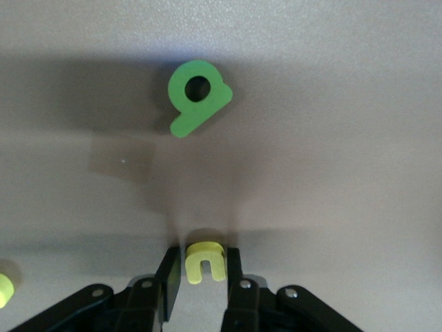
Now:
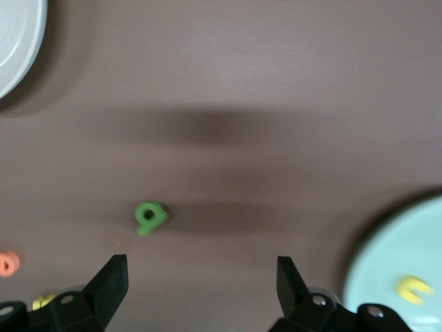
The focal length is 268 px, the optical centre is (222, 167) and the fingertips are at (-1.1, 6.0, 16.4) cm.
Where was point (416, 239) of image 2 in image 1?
out of view
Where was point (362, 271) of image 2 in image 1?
out of view
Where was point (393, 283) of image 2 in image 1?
out of view
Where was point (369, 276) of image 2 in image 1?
out of view
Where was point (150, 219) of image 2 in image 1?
[199, 99]
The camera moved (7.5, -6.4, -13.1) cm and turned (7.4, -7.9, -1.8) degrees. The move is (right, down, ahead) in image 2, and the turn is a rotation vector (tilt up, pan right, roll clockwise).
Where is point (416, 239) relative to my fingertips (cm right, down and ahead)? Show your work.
Match in image 1: out of view, so can't triangulate
Depth ≈ 24.0 cm
Right of the camera ≈ 17.6 cm
Down from the camera ≈ 6.6 cm
Offset = (right, down, depth) - fingertips = (17.6, 6.6, 24.0) - (-1.1, 6.0, 16.4) = (18.7, 0.6, 7.6) cm
Would closing now pinch that exact spot? no
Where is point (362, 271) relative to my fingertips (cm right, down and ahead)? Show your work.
Match in image 1: out of view, so can't triangulate
Depth ≈ 24.8 cm
Right of the camera ≈ 13.1 cm
Down from the camera ≈ 9.8 cm
Offset = (right, down, depth) - fingertips = (13.1, 9.8, 24.8) - (-1.1, 6.0, 16.4) = (14.2, 3.8, 8.4) cm
Would closing now pinch that exact spot? no
